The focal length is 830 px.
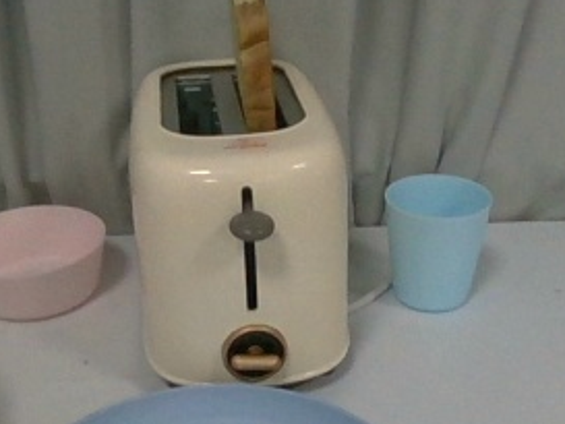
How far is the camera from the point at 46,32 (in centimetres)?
61.5

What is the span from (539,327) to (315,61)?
0.257m

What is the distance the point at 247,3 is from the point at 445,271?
0.238 m

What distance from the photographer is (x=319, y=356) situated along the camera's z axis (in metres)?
0.513

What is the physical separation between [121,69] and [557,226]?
404mm

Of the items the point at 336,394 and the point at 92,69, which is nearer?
the point at 336,394

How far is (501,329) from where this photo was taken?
59.6 centimetres

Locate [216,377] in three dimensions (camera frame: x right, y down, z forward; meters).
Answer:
(-0.041, 0.103, 0.504)

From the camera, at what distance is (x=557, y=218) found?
2.472 ft

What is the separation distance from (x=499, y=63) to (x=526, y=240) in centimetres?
16.1

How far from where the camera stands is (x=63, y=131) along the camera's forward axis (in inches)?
26.00

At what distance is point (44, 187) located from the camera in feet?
2.298

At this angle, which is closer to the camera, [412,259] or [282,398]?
[282,398]

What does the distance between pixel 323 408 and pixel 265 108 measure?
0.611 feet

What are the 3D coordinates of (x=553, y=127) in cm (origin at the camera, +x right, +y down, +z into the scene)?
(22.4, -6.9, 69.5)

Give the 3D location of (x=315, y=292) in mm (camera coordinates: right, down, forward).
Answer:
(20, 49, 494)

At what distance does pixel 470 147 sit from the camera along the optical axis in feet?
2.277

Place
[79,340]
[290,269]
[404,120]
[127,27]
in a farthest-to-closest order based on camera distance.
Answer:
[404,120], [127,27], [79,340], [290,269]

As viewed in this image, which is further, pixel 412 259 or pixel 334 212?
pixel 412 259

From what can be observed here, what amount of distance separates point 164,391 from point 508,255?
341 millimetres

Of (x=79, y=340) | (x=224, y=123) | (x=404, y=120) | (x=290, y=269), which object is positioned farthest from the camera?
(x=404, y=120)

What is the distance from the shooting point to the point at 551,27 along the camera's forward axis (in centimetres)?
65.1

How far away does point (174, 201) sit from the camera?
1.510ft
